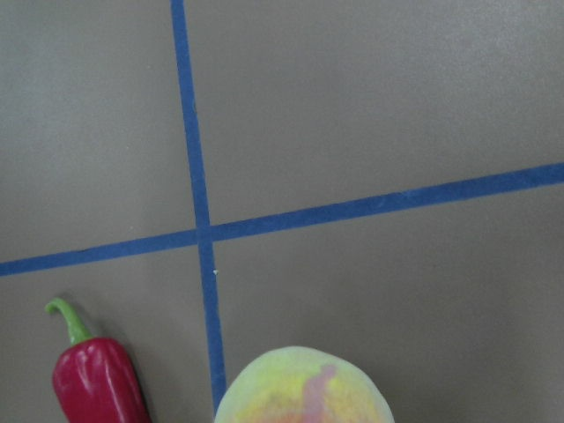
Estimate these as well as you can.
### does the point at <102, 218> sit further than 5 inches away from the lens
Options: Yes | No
Yes

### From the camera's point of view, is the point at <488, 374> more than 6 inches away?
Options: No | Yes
Yes

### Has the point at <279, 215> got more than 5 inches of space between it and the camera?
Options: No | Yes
Yes

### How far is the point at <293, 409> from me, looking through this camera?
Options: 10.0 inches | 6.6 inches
6.6 inches

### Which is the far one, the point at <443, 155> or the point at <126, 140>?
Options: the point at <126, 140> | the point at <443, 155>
the point at <126, 140>

